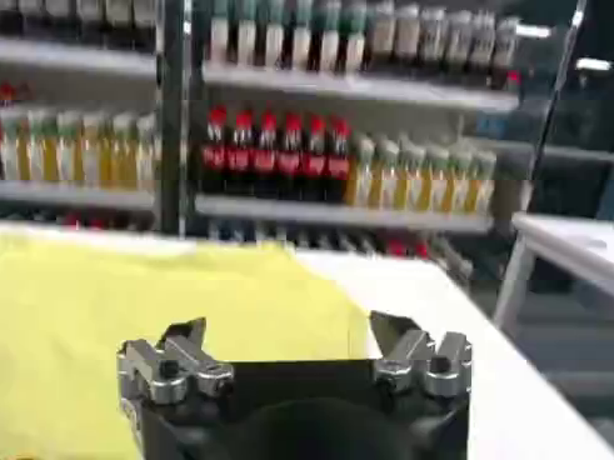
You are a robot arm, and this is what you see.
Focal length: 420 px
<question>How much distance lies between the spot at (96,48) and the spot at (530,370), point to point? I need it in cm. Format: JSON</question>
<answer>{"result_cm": 119.9}</answer>
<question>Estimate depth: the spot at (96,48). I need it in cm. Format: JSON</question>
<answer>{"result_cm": 107.6}</answer>
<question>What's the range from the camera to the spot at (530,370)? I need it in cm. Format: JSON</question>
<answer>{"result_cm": 41.7}</answer>
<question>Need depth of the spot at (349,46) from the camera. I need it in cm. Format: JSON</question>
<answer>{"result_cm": 113.8}</answer>
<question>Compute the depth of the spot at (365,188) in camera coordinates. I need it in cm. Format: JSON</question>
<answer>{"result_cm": 120.2}</answer>
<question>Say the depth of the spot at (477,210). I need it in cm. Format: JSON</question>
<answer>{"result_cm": 127.2}</answer>
